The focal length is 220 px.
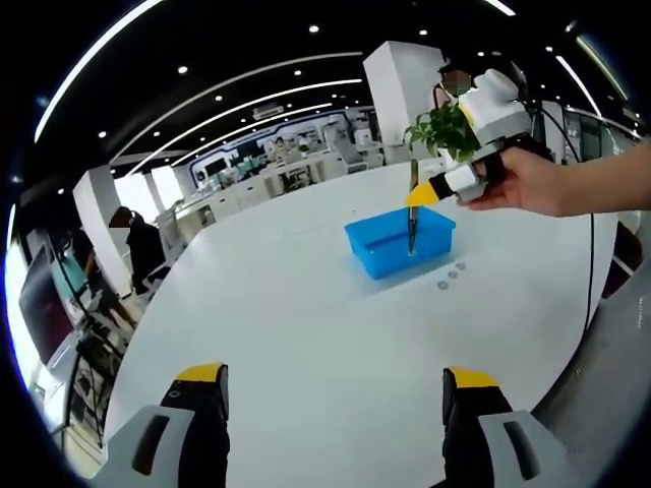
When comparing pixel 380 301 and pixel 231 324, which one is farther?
pixel 231 324

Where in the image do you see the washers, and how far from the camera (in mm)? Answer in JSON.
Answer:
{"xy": [453, 273], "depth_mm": 298}

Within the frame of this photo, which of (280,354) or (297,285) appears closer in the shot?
(280,354)

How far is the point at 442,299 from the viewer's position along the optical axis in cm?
26.6

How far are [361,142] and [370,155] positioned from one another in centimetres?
54.8

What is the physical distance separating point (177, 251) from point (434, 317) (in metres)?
1.810

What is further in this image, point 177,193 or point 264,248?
point 177,193

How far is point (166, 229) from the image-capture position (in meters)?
1.274

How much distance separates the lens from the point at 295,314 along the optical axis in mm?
313

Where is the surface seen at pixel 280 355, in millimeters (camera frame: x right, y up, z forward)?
(-73, -121, 255)

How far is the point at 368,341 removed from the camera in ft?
0.803

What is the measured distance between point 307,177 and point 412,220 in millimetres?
4478

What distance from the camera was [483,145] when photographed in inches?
6.37

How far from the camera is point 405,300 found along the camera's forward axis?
28.4cm

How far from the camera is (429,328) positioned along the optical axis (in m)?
0.234

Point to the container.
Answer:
[399,242]

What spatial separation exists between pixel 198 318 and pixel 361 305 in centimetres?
32.1

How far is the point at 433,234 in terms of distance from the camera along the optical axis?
0.321 metres

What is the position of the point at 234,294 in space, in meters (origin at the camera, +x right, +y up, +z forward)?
(-0.206, -0.065, 0.398)

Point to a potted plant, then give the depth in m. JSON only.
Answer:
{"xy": [444, 127], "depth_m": 0.538}
